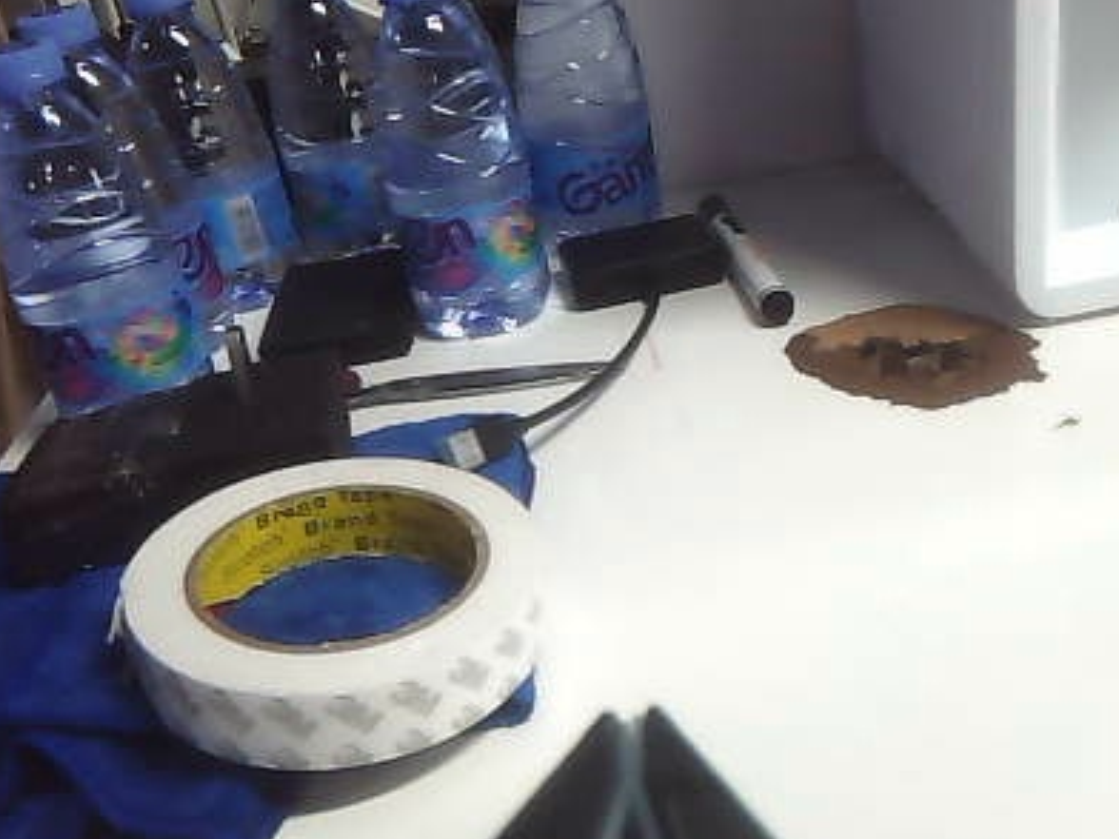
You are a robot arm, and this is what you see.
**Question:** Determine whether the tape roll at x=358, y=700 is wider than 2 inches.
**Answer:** yes

